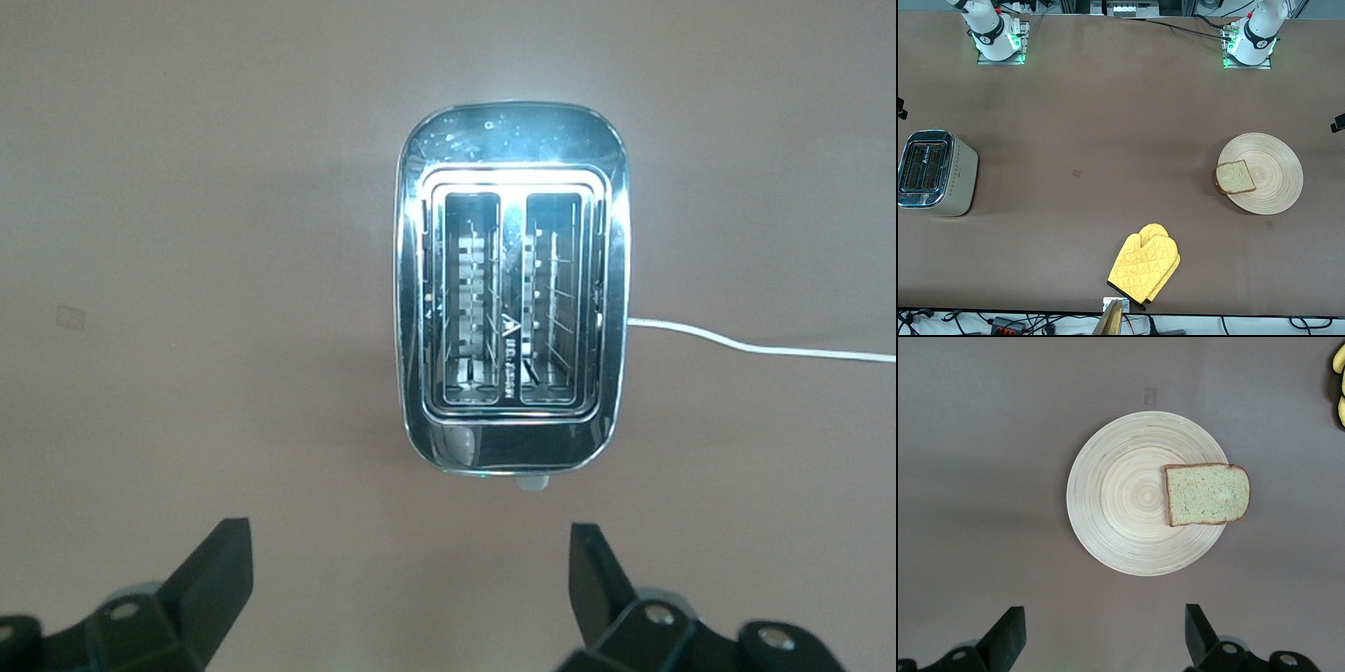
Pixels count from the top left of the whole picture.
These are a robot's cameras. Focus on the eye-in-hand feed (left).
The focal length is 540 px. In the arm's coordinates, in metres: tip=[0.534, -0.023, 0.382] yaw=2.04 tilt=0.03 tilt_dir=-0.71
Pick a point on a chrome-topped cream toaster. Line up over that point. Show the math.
Chrome-topped cream toaster: pixel (509, 289)
Where the gripper would land: (441, 386)
Offset right in the picture ≈ 0.047 m
Offset up in the picture ≈ 0.066 m
Picture right, in the arm's axes = (cos(yaw), sin(yaw)) = (cos(2.04), sin(2.04)) = (-0.452, 0.892)
Picture up, in the arm's axes = (-sin(yaw), cos(yaw)) = (-0.892, -0.452)
Move = offset right × picture right + offset up × picture up = 0.047 × (-0.452, 0.892) + 0.066 × (-0.892, -0.452) = (-0.080, 0.012) m
Target = tip + move = (0.534, -0.023) + (-0.080, 0.012) = (0.454, -0.011) m
Distance to move = √((-0.080)² + 0.012²) = 0.081 m
Already lined up (within 0.02 m)? 0.081 ≥ 0.02, so no
